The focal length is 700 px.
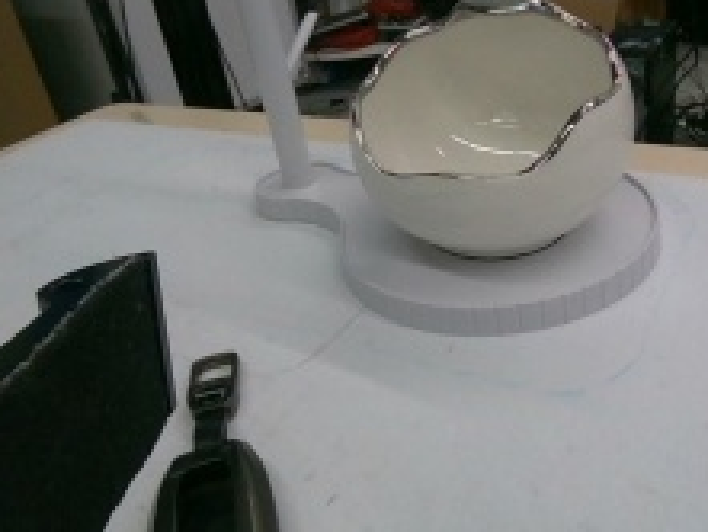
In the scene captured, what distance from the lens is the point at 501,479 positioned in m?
0.239

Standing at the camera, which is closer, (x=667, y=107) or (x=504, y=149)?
(x=504, y=149)

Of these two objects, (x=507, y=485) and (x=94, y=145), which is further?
(x=94, y=145)

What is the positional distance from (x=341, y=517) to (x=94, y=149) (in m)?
0.503

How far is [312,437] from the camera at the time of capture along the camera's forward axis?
27.6cm

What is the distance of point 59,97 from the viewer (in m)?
2.325

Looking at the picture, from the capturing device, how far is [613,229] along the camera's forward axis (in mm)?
340

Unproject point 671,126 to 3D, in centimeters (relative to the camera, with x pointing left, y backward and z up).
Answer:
(-90.6, -189.9, 39.8)

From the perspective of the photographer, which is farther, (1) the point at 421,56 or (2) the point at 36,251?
(2) the point at 36,251

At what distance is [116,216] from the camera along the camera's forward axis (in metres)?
0.495

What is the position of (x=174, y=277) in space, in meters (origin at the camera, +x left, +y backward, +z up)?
(0.100, -0.408, -0.006)

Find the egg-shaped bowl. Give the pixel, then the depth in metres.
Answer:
(491, 133), 0.377 metres

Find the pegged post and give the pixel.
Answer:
(267, 43)

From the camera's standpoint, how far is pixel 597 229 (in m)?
0.343

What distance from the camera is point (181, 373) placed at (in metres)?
0.327

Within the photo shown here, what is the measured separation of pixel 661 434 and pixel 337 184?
10.41 inches

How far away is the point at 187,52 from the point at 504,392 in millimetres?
1597

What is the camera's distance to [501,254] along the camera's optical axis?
0.325 meters

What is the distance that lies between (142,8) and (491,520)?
1.732m
